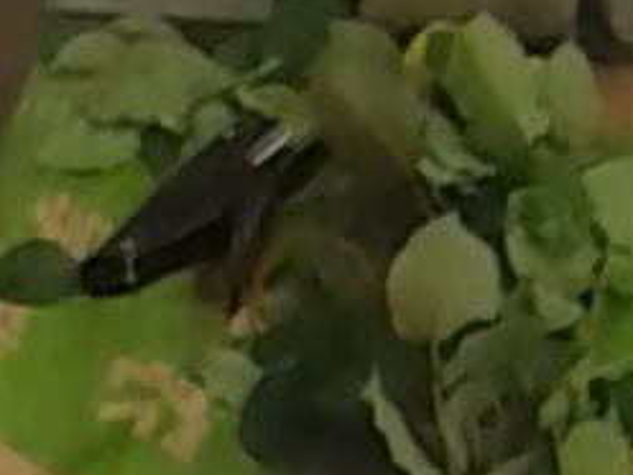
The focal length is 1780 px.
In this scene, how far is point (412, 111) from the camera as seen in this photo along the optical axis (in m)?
0.819

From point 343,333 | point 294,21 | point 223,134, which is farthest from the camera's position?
point 294,21

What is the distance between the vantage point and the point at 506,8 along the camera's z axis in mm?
1021

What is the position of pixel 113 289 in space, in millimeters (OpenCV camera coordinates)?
(-91, 23, 811)

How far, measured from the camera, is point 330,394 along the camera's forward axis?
0.710 metres

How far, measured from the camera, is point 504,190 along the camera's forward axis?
799 mm

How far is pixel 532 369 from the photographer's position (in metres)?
0.727

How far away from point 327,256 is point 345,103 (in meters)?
0.075

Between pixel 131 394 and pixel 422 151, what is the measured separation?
7.10 inches

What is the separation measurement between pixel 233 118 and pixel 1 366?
0.692 ft

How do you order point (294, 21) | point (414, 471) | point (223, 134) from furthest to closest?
point (294, 21), point (223, 134), point (414, 471)

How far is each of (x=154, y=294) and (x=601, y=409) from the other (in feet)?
0.721

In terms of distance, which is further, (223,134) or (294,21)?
(294,21)

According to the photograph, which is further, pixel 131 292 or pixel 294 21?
pixel 294 21

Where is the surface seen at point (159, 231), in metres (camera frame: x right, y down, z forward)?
(-0.073, -0.003, 0.839)

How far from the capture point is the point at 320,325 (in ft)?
2.419

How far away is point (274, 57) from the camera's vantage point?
98.0 centimetres

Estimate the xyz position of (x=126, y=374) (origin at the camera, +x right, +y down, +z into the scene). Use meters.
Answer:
(-0.079, 0.057, 0.754)

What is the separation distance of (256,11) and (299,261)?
0.261 metres

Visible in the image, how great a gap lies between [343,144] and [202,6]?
0.682 ft

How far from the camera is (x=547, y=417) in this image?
65.6 centimetres

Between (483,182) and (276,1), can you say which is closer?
(483,182)

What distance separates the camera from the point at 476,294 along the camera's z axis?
2.237 feet
